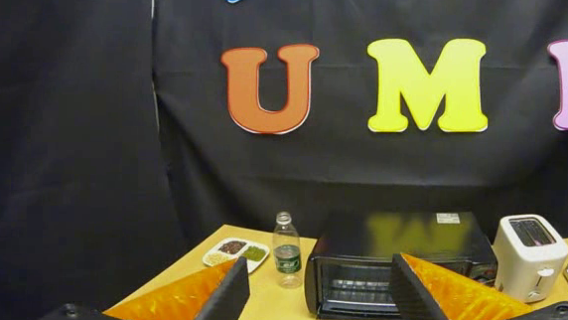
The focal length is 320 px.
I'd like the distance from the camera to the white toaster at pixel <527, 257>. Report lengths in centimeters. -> 43.4
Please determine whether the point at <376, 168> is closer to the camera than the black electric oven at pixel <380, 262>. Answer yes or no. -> No
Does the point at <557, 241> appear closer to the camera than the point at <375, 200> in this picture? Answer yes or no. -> Yes
